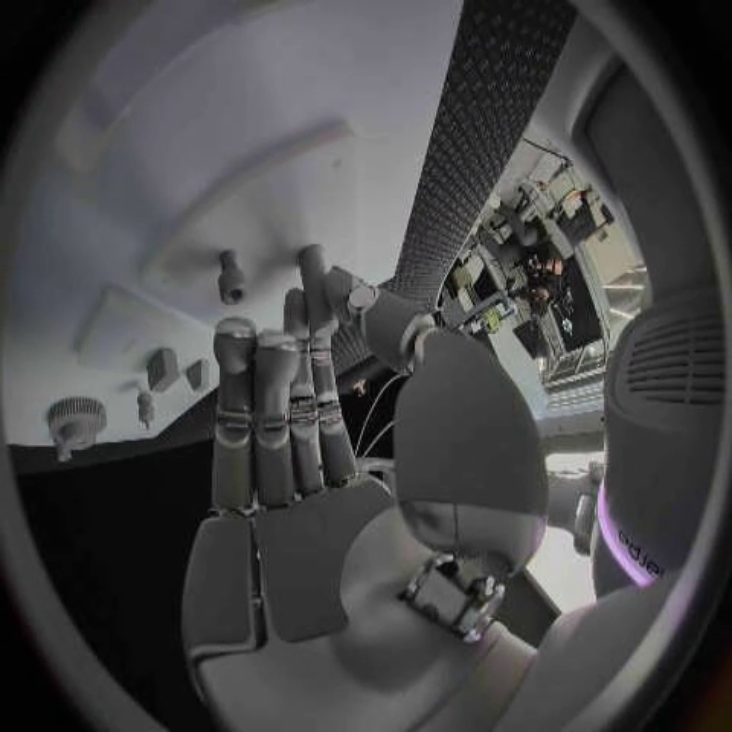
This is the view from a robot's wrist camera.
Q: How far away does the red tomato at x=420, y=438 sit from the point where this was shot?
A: This photo doesn't show any red tomato.
